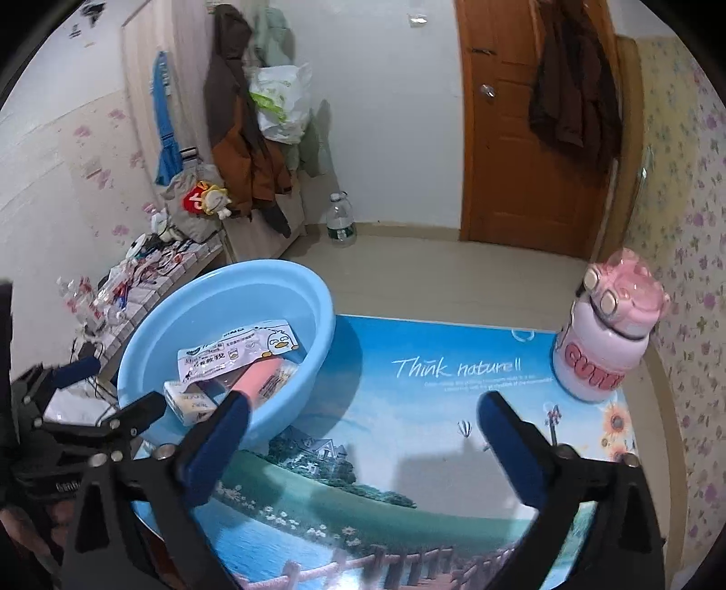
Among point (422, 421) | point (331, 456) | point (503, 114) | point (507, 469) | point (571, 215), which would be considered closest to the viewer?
point (507, 469)

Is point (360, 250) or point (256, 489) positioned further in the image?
point (360, 250)

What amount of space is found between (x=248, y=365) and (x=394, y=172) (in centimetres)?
142.4

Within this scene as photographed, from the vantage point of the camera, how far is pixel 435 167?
4.326ft

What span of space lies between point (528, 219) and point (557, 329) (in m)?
0.696

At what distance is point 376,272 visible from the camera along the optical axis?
141.3 centimetres

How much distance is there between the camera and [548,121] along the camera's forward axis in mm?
835

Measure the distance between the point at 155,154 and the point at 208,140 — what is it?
35.0 cm

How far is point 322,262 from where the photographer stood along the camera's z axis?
1.534 m

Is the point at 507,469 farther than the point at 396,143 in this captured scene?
No

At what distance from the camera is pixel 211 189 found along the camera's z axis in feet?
2.708

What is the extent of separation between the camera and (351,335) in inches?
14.23

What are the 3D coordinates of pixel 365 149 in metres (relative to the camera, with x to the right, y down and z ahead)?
(0.011, -0.898, 1.342)

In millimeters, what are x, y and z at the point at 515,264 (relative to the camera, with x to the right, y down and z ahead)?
(834, -266, 1359)

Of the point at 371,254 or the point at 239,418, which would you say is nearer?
the point at 239,418

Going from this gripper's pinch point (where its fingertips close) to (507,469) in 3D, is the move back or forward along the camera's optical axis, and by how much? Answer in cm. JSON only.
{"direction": "back", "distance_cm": 5.4}

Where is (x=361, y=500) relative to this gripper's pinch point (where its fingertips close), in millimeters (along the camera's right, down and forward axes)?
(-3, 129, 76)

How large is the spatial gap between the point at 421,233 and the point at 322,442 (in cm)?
153.1

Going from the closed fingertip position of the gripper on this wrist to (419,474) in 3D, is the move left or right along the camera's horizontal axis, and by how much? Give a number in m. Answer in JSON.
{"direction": "right", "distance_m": 0.049}

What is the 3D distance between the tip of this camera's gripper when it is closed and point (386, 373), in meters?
0.186

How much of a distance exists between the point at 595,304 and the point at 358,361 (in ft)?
0.915

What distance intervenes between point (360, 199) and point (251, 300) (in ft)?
4.575

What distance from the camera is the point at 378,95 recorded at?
1110mm

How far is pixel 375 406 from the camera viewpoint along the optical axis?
280 mm

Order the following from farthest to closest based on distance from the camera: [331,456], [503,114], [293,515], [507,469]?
[503,114] > [331,456] > [293,515] > [507,469]

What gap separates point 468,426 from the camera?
249 millimetres

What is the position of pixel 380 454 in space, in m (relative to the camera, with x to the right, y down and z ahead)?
(0.016, 0.134, 0.239)
